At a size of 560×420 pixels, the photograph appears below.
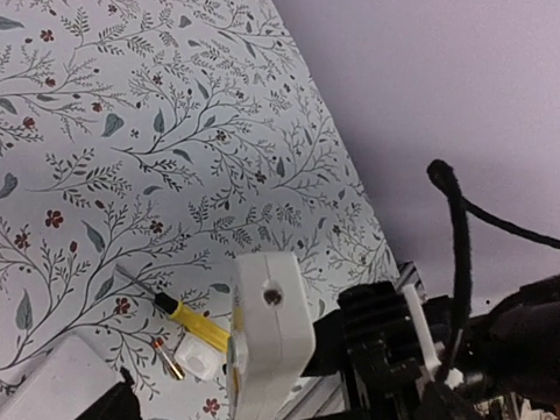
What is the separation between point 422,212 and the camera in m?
0.728

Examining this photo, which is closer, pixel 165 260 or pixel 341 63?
pixel 165 260

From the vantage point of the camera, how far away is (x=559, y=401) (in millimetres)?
142

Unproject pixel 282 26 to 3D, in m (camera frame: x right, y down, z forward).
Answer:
(0.005, -0.357, 0.717)

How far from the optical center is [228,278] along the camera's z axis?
0.422 meters

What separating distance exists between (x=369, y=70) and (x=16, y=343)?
703 millimetres

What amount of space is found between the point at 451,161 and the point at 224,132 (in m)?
0.421

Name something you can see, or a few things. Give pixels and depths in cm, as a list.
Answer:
- small red-orange battery (168, 360): 32.7 cm

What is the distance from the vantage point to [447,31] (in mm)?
616

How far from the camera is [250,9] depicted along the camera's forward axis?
653 mm

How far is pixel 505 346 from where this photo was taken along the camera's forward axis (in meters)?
0.188

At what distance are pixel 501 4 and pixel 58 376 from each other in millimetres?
784

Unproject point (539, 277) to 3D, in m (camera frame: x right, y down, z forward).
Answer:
(0.500, 0.132, 0.648)

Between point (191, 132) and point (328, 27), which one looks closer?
point (191, 132)

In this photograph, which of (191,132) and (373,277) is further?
(373,277)

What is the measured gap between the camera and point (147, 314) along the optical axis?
338 millimetres

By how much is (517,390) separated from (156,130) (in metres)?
0.402

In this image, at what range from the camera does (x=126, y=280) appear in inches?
13.19
